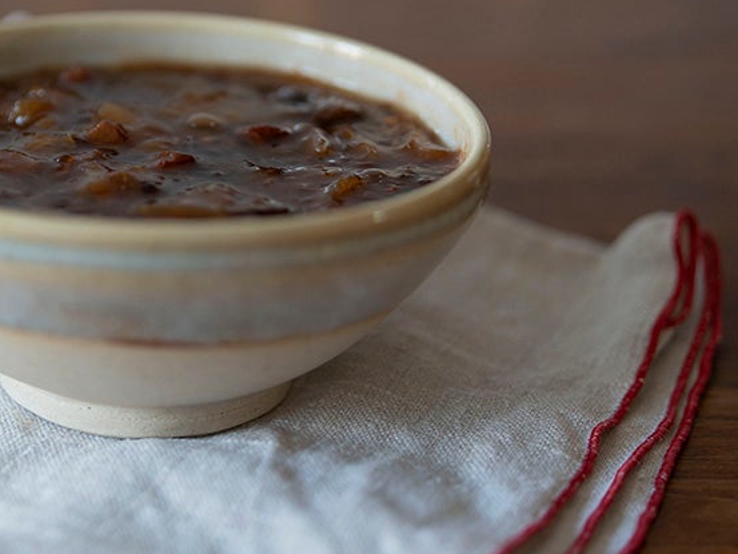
In this image, the depth of the cream colored bowl at (148, 275) is roughly 42.0 centimeters.
Between the surface at (184, 38) and the surface at (690, 461), the more distant from the lens is the surface at (184, 38).
Out of the surface at (78, 479) and the surface at (733, 152), closest to the camera is the surface at (78, 479).
